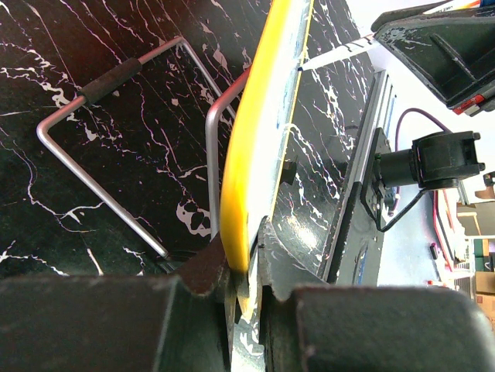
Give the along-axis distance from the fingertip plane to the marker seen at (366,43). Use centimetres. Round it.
15cm
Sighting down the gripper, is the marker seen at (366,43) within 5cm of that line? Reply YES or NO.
NO
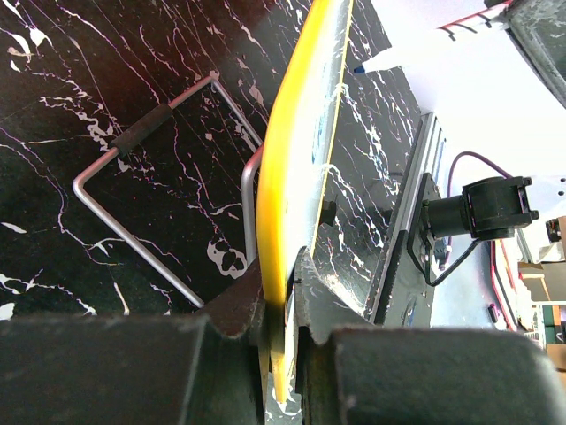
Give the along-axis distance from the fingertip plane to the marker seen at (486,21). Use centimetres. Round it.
7cm
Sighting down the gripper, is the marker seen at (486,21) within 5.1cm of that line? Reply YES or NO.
NO
